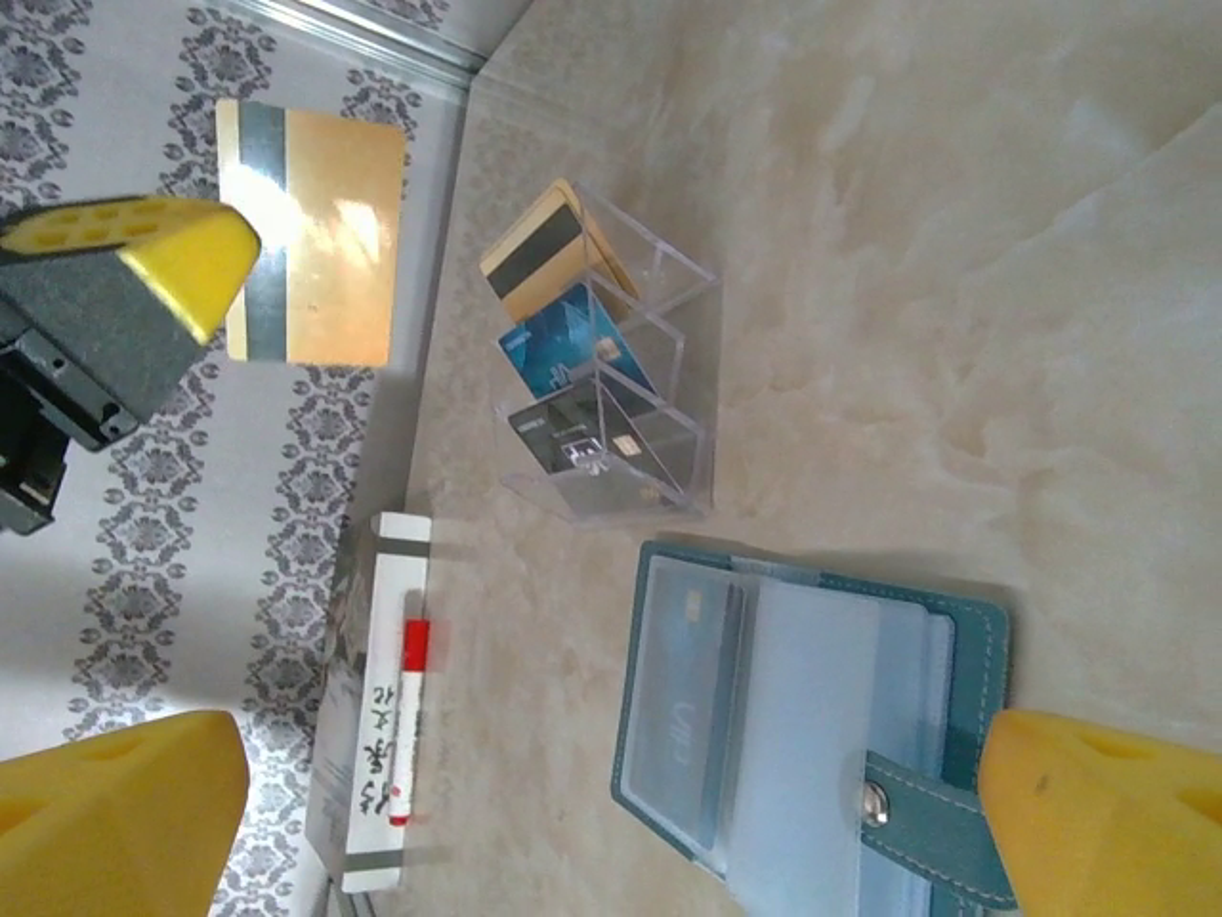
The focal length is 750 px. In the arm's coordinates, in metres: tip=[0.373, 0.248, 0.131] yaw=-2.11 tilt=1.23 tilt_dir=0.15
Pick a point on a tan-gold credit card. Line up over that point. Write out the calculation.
Tan-gold credit card: at (312, 176)
Going straight down, the gripper lands at: (1134, 745)
Error right in the picture ≈ -0.120 m
Error up in the picture ≈ 0.168 m
Picture right, in the arm's axes = (cos(yaw), sin(yaw)) = (cos(-2.11), sin(-2.11)) = (-0.513, -0.858)
Picture up, in the arm's axes = (-sin(yaw), cos(yaw)) = (0.858, -0.513)
Move = error right * picture right + error up * picture up = -0.120 * (-0.513, -0.858) + 0.168 * (0.858, -0.513) = (0.206, 0.017) m
New position = tip + move = (0.373, 0.248) + (0.206, 0.017) = (0.579, 0.265) m
Distance to move = sqrt(0.206^2 + 0.017^2) = 0.207 m
Lined up to begin with (within 0.02 m)? 0.207 >= 0.02, so no
